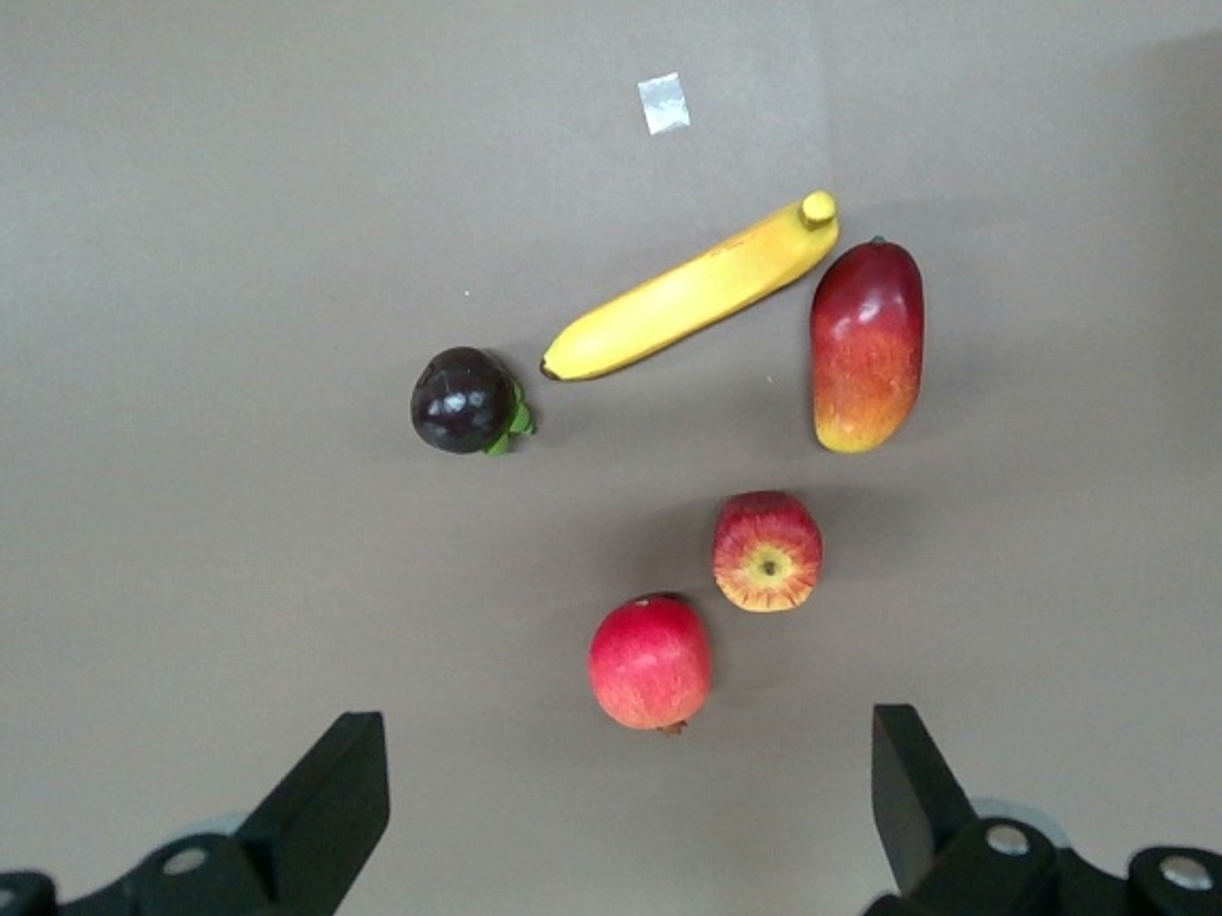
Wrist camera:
Input: What's the dark purple round fruit @ <464, 400>'s width (m)? Return JSON.
Output: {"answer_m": 0.060}
Input: Measure the width of the dark-red mango @ <870, 343> from the image. (in m) Return JSON.
Output: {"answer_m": 0.061}
Input: Width across the red pomegranate @ <653, 664>, please. (in m) Return JSON.
Output: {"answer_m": 0.076}
Input: How much is the width of the yellow banana-like fruit @ <691, 292> (m)? Return JSON.
Output: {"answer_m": 0.036}
Input: How far does the streaked apple @ <766, 553> lie from the point of view of this shot (m)? Return JSON.
Output: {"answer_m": 0.466}
Input: Give an estimate of the distance between the red pomegranate @ <653, 664> and the dark-red mango @ <870, 343>. (in m) Return JSON.
Output: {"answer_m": 0.223}
Input: What length does the dark-red mango @ <870, 343> have (m)? Return JSON.
Output: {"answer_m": 0.115}
